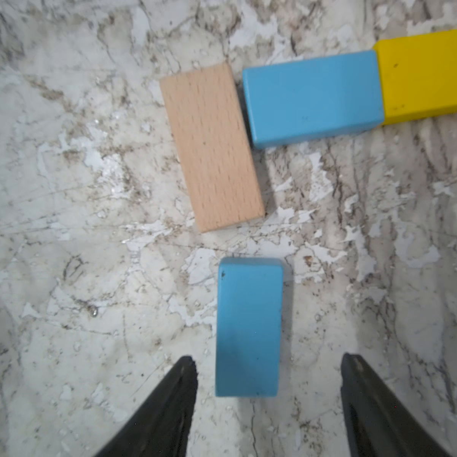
For this frame, decide whether the end effector is aligned with the tan block at [213, 146] to within 4 cm. (Y/N)
Answer:
N.
How much more must the gripper move forward for its fingers to be level with the tan block at [213, 146]? Use centimetres. Leave out the unit.
Answer:
4.5
